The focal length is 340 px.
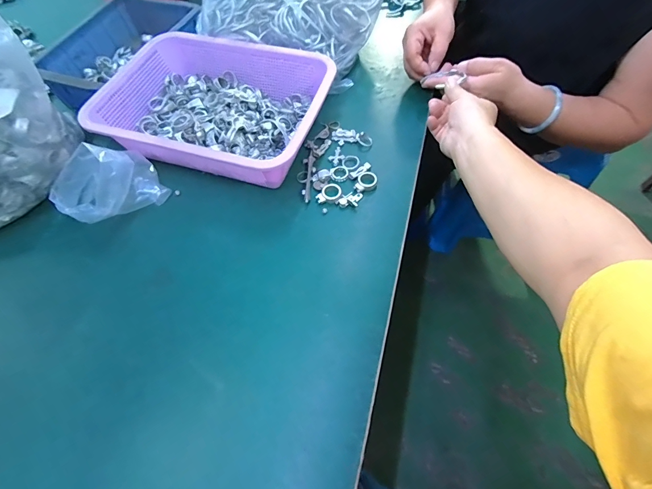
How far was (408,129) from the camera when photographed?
20.10 inches

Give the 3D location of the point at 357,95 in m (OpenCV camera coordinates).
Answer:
(0.051, -0.243, 0.552)

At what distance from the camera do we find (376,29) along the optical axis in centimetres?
65.8

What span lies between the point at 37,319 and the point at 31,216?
0.153 metres

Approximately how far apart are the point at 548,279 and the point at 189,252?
38.5cm

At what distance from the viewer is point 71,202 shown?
1.403ft

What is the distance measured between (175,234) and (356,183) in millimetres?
246

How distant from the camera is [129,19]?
2.091 feet

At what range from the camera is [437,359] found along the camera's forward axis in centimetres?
101.2

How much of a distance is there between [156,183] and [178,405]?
27.9 cm

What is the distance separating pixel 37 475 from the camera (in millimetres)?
311

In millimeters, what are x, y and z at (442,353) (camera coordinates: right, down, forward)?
(351, 329, 1020)

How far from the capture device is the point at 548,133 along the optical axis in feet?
1.730

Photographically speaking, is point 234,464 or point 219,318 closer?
point 234,464

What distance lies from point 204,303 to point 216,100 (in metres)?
0.315

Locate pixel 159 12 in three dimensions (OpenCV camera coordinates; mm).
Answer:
(-302, -421, 614)

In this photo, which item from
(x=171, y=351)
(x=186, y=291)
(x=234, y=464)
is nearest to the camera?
(x=234, y=464)

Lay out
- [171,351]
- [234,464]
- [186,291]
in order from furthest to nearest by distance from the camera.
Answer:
[186,291]
[171,351]
[234,464]

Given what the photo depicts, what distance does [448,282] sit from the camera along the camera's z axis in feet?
3.591

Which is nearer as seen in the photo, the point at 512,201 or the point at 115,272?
the point at 512,201

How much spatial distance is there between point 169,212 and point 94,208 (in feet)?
0.274

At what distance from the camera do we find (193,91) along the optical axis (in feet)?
1.717

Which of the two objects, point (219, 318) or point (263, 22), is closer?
point (219, 318)
